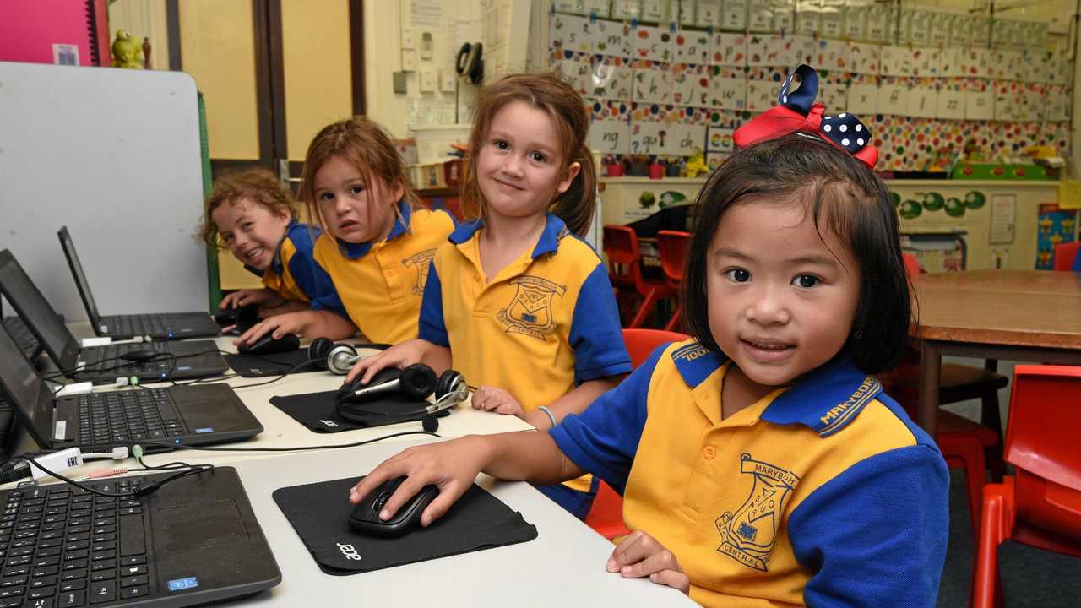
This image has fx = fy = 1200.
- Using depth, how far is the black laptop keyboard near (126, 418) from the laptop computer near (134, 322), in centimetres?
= 83
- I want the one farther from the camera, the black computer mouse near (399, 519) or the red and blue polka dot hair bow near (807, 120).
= red and blue polka dot hair bow
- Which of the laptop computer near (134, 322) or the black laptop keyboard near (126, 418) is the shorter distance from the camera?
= black laptop keyboard
